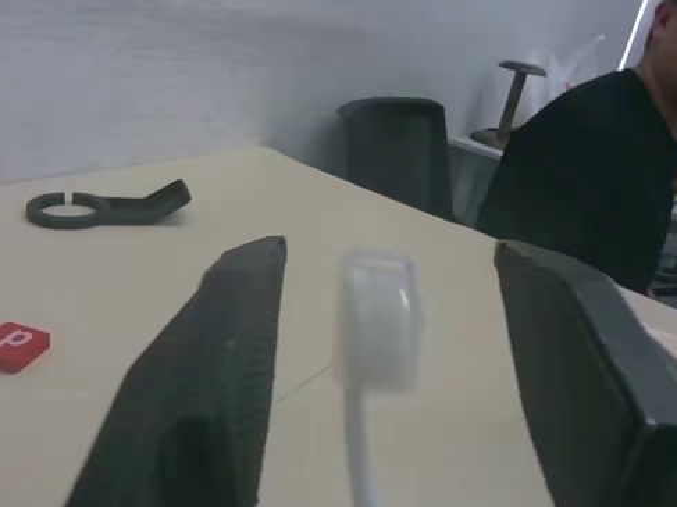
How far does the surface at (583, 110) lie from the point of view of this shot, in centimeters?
I'd estimate 85.6 cm.

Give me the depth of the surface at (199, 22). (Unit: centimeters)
I'd estimate 73.6 cm.

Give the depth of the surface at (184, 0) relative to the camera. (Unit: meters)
0.705 m from the camera.

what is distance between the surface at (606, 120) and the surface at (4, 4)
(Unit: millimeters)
Approximately 819 mm.

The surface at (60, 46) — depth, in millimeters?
The surface at (60, 46) sits about 605 mm away.

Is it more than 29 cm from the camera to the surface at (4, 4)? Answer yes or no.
yes

